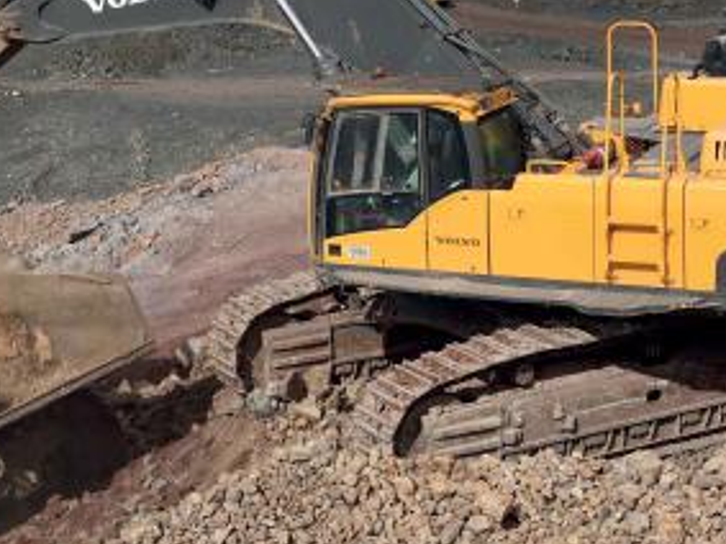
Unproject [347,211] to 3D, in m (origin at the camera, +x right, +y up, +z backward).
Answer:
(-0.11, 0.43, -10.88)

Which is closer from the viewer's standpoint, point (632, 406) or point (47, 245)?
point (632, 406)

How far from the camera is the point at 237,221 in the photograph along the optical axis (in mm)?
19447

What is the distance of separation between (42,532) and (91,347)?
2.19 metres

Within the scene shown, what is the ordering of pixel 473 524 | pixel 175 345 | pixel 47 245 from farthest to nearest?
1. pixel 47 245
2. pixel 175 345
3. pixel 473 524

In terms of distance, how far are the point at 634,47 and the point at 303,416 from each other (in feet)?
92.8

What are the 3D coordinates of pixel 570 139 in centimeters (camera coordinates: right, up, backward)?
(146, 94, -1103)

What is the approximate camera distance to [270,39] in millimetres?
40366

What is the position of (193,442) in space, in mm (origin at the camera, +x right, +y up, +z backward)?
(-1308, -1313, -11937)

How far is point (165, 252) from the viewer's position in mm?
19012

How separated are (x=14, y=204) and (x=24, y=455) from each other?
44.9ft

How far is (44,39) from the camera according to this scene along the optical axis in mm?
10995

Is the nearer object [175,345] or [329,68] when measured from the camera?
[329,68]

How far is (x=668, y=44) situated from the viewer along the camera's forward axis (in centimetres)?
3717

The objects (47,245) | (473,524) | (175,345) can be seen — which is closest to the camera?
(473,524)

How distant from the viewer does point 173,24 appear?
1098 centimetres

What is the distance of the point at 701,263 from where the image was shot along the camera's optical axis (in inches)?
387

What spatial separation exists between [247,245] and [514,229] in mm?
8755

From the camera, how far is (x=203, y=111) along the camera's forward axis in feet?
103

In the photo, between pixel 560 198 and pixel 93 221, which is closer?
pixel 560 198

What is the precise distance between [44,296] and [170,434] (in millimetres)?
1551

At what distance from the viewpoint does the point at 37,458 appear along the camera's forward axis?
1145cm

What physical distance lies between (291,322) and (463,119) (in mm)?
2580
